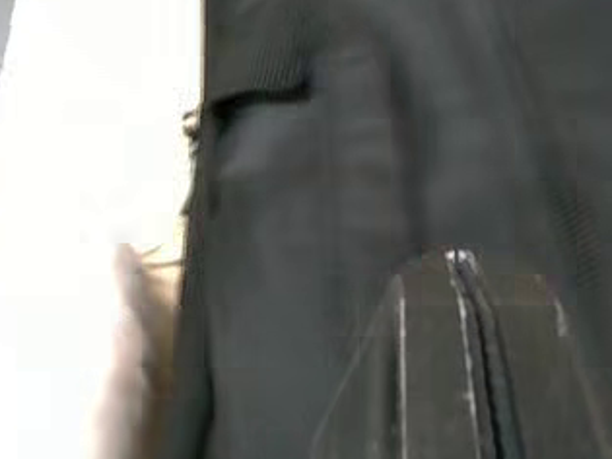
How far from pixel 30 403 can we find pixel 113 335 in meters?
0.027

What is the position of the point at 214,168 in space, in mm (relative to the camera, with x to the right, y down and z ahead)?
(-27, -18, 232)

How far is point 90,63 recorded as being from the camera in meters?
0.289

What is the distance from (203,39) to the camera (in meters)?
0.281

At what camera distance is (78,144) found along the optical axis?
0.265 meters

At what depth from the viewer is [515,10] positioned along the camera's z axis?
253 mm

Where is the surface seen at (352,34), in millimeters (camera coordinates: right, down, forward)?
(16, -65, 252)

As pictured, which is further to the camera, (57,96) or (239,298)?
(57,96)

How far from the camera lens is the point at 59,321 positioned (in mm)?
222

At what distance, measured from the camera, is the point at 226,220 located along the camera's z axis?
0.717 feet

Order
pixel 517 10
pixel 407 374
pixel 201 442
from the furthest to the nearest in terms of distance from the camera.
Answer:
pixel 517 10
pixel 201 442
pixel 407 374

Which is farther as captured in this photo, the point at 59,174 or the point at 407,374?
the point at 59,174

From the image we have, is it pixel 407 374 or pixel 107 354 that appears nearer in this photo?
pixel 407 374

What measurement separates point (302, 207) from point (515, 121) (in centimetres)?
6.9

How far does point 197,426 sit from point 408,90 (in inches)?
4.68

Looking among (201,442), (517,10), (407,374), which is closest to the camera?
(407,374)

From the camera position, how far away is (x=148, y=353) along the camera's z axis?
8.38 inches

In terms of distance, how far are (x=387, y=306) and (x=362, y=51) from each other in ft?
0.589

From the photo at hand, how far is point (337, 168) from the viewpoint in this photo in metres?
0.218

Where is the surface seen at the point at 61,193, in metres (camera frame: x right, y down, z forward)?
(-0.078, -0.012, 0.254)

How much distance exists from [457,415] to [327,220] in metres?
0.146

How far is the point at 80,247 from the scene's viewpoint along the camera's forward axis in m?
0.238

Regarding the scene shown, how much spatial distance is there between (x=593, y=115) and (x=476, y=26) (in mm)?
54
